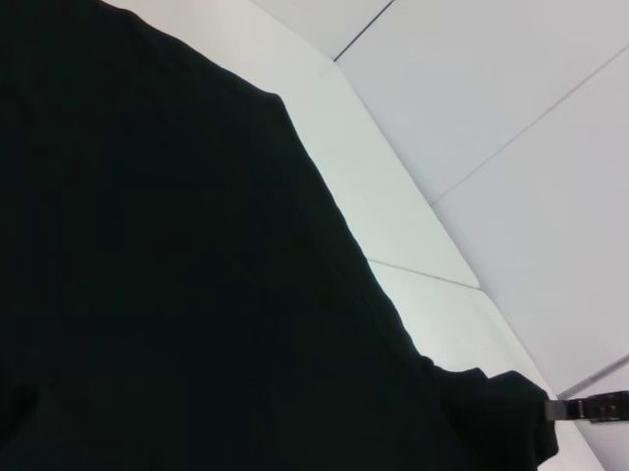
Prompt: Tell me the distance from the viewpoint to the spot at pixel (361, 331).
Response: 568 millimeters from the camera.

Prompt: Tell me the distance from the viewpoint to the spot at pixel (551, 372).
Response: 912 millimeters from the camera.

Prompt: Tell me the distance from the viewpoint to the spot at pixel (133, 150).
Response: 482 millimeters from the camera.

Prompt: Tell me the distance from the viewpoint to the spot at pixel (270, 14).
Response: 1078 millimeters from the camera.

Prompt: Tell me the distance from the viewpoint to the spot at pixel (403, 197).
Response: 983 millimeters from the camera.

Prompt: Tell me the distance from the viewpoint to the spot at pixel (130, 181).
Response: 452 millimeters from the camera.

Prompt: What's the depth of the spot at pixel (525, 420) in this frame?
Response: The depth is 548 millimeters.

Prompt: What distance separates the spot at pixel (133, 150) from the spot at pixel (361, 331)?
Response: Around 262 millimeters.

